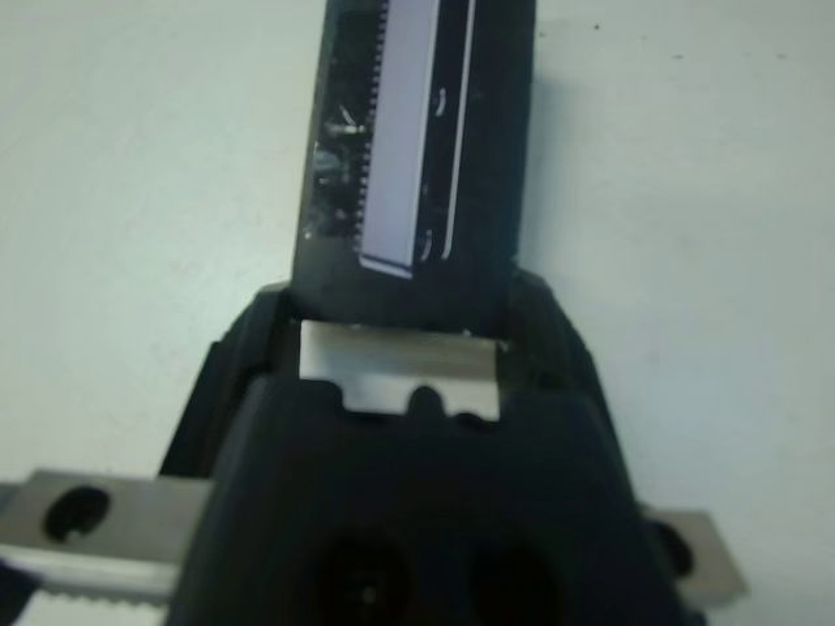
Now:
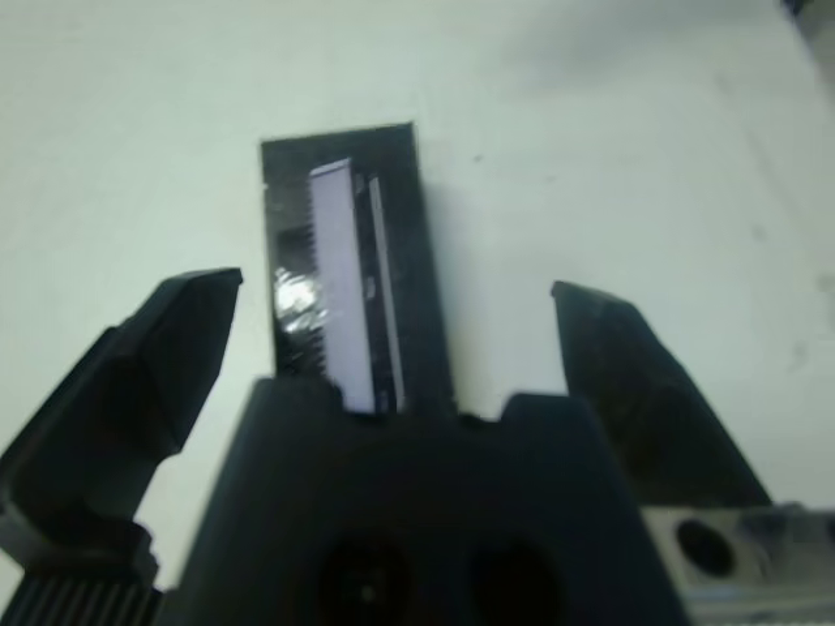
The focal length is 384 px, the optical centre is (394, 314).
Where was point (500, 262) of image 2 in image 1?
[605, 131]
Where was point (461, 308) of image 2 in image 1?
[543, 171]
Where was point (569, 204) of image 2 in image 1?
[708, 85]
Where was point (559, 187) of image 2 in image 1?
[699, 66]
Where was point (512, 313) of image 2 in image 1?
[605, 187]
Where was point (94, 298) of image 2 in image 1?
[175, 104]
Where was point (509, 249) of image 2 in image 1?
[620, 120]
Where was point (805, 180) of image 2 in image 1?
out of view
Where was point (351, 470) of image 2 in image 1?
on the gripper
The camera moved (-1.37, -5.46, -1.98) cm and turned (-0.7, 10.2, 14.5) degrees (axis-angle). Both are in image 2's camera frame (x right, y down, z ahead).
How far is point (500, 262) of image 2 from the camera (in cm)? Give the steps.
Match in image 1: (605, 131)
Lens distortion: small
With the camera's turn undone = (605, 131) rotated by (0.7, -10.2, -14.5) degrees = (477, 101)
Shift in y = 101 - 262 = -161 px
Pixels from centre = 101 - 314 = -213 px
Depth = (focal length * move down - pixels from centre * move ahead) / shift = (384 * (-5.46) - (-213) * (-1.98)) / (-161) = (-2096.64 - 421.74) / (-161) = -2518.38 / (-161) = 15.6 cm
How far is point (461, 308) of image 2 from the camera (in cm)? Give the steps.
Match in image 1: (543, 171)
Lens distortion: small
With the camera's turn undone = (543, 171) rotated by (0.7, -10.2, -14.5) degrees = (431, 149)
Shift in y = 149 - 308 = -159 px
Pixels from centre = 149 - 314 = -165 px
Depth = (focal length * move down - pixels from centre * move ahead) / shift = (384 * (-5.46) - (-165) * (-1.98)) / (-159) = (-2096.64 - 326.7) / (-159) = -2423.34 / (-159) = 15.2 cm
